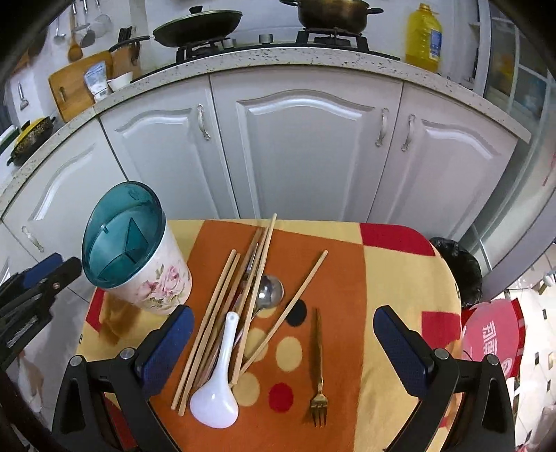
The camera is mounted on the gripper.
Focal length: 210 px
Prompt: Does the camera see pixel [301, 243] at a greater distance than pixel [180, 273]?
Response: Yes

Prompt: Is pixel [230, 308] nearer than 40 centimetres to the camera or not?
Response: Yes

Prompt: distance camera pixel [384, 85]
Roughly is fine.
Response: About 33 centimetres

Prompt: Can you tell if pixel [416, 323] is more than 44 centimetres away from the camera?
Response: No

Prompt: Is it pixel [360, 94] or pixel [375, 251] that's closer to the camera?
Response: Pixel [375, 251]

Prompt: From pixel [384, 85], how far is pixel [360, 94]? Roughly is fine.
Response: About 6 centimetres

Prompt: Estimate how far pixel [301, 243] lies from pixel [375, 251] in the physical scene. Roughly is fine.
Response: About 11 centimetres

Prompt: I need the actual distance from pixel [416, 323] to pixel [230, 308], not the on-screen one. Roughly is fine.
Response: About 25 centimetres

